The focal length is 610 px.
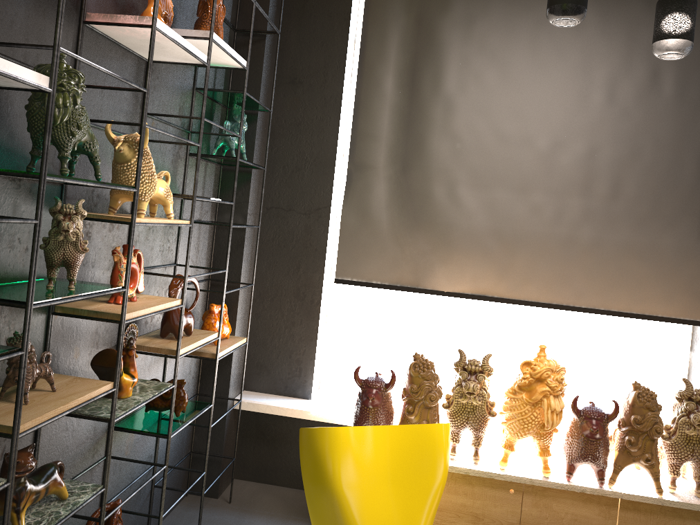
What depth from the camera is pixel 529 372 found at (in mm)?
3026

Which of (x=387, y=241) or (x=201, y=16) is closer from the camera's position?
(x=201, y=16)

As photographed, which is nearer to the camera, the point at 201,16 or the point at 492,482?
the point at 201,16

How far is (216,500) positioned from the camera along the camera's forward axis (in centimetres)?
367

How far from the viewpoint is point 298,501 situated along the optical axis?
376 cm

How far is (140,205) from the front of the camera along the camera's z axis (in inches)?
87.0

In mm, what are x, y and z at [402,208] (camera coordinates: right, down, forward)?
(325, -332, 3746)

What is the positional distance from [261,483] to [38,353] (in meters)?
2.21

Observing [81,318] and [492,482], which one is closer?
[81,318]

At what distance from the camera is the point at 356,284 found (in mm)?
3808

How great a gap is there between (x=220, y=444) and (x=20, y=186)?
2223 mm

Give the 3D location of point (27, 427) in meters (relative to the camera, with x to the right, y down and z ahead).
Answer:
(-0.85, 0.43, 1.66)

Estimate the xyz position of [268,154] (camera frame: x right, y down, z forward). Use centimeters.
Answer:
(-52, -68, 384)

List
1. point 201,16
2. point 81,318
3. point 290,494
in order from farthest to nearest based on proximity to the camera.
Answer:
point 290,494
point 201,16
point 81,318

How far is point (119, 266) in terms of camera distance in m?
2.26

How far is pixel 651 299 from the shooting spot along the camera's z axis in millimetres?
3572

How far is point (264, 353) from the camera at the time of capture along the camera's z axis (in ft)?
12.8

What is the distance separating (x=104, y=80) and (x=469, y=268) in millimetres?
2297

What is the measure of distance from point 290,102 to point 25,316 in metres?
2.55

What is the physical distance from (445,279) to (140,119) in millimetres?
2002

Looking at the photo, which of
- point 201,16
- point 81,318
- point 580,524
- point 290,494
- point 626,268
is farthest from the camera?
point 290,494

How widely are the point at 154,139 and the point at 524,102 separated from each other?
7.10ft

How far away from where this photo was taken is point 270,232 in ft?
12.7
